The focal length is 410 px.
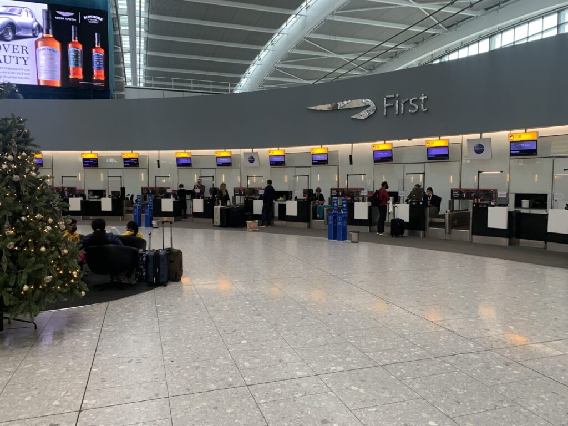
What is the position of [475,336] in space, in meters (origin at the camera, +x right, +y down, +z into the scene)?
(1.81, 1.17, 3.89)

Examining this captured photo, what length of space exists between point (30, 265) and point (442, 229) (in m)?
10.4

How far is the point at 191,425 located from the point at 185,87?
27146mm

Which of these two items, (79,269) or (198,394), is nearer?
(198,394)

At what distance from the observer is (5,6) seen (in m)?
15.1

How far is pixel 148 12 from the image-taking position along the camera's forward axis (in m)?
16.1

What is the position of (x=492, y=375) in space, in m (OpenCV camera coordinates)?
(1.56, 1.22, 3.08)

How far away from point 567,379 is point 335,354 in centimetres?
171

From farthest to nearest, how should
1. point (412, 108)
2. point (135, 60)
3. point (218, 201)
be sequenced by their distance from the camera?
point (135, 60) > point (218, 201) > point (412, 108)

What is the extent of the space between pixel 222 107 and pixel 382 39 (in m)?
8.83

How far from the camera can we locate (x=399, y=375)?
3.09m

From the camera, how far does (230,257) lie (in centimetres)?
828

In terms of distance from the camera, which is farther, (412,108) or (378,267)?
(412,108)

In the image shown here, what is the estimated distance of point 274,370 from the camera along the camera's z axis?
10.3ft

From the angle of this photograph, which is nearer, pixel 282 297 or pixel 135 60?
pixel 282 297

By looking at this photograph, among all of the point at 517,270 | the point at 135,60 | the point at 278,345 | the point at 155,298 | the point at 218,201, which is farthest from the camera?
the point at 135,60

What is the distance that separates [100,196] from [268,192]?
22.9 ft

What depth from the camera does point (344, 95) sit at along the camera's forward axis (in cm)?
1355

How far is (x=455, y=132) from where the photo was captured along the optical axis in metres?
11.2

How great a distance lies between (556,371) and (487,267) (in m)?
4.41

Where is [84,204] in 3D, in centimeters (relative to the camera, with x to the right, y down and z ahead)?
(-782, -34, 1602)

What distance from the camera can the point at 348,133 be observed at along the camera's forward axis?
13555 mm

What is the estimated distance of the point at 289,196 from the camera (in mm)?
14883
